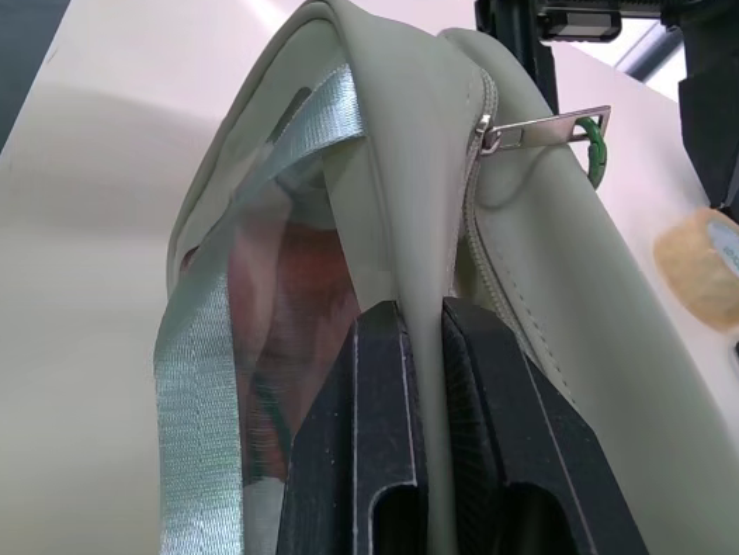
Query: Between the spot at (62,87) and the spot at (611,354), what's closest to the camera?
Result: the spot at (611,354)
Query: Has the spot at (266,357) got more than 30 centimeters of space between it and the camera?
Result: no
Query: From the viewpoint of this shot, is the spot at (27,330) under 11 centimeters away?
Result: no
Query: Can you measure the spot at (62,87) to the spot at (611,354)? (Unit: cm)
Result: 29.0 centimeters
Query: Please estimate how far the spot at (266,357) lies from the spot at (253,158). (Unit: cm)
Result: 6.1 centimeters
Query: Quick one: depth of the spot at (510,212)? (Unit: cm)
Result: 12.0 centimeters
